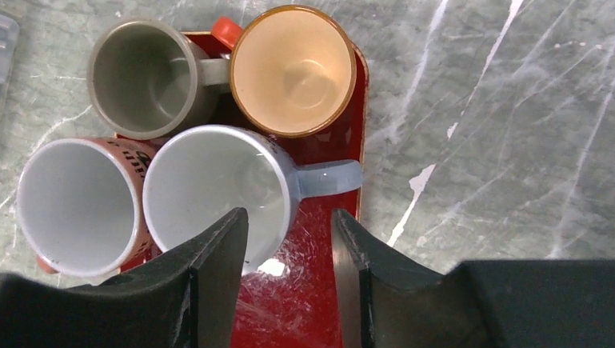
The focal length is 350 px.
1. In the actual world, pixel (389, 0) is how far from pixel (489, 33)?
6.3 cm
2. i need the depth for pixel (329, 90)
17.2 cm
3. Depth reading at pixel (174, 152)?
15.6 cm
